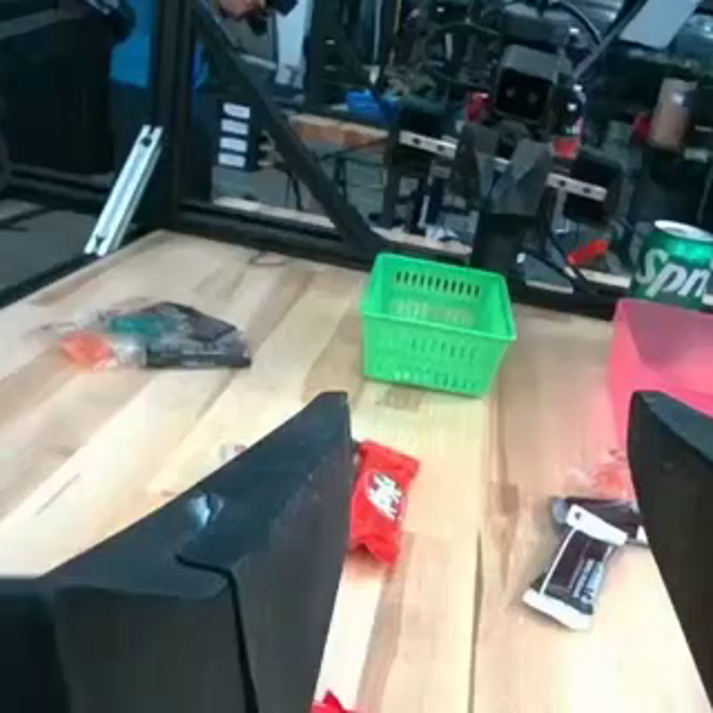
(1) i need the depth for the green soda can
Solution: 24.7 inches
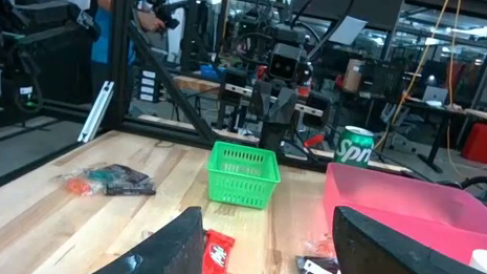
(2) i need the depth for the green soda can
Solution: 24.7 inches
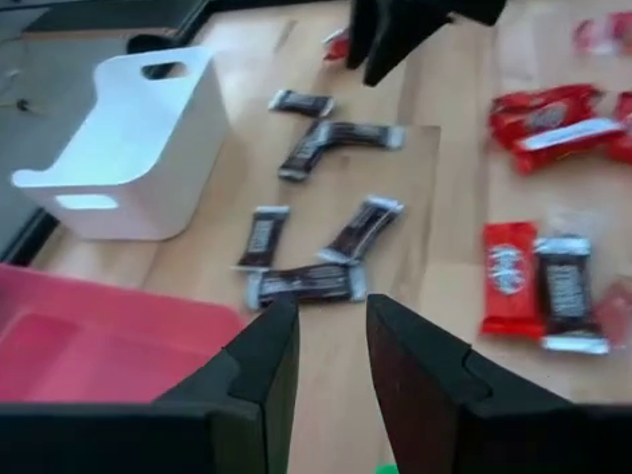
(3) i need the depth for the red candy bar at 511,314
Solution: 10.7 inches
